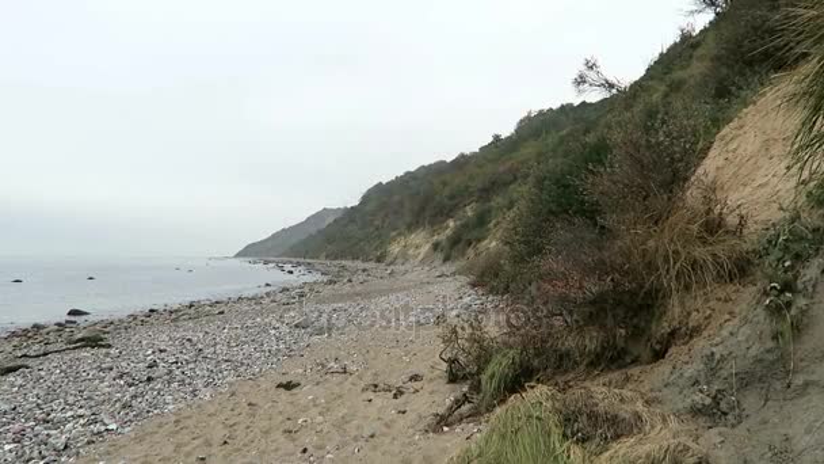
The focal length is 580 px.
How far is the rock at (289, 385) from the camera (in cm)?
846.1
